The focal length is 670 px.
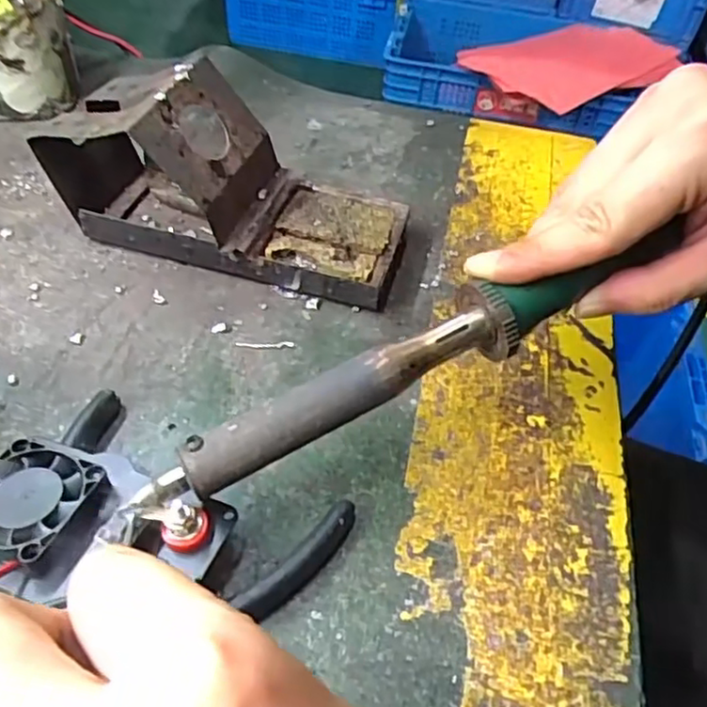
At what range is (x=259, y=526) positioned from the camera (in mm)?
254

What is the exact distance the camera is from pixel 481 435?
0.291m

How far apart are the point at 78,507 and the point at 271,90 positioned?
34.4 cm

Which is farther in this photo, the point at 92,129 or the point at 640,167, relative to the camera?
the point at 92,129

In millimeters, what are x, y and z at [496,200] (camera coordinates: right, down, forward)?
(89, -95, 413)

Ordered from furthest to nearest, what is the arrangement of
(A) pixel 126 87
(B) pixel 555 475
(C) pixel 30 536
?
(A) pixel 126 87 > (B) pixel 555 475 > (C) pixel 30 536

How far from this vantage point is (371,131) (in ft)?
1.484

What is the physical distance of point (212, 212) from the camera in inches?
12.32

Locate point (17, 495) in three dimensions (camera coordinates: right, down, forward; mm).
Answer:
(-114, 48, 227)

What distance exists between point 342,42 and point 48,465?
2029mm

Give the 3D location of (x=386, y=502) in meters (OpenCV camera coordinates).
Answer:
(0.013, 0.059, 0.266)

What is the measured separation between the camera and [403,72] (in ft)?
4.768

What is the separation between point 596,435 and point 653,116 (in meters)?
0.134

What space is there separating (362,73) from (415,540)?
2.092 metres

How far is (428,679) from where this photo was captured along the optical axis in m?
0.222

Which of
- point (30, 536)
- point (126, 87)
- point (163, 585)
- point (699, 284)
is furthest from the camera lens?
point (126, 87)

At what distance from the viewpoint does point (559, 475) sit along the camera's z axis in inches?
10.99

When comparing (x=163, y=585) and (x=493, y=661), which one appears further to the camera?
(x=493, y=661)

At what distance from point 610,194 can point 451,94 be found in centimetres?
135.0

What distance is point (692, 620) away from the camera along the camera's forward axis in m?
0.368

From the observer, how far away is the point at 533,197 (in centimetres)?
41.5

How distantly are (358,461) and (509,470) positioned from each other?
63mm

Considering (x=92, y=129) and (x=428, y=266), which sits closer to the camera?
(x=92, y=129)
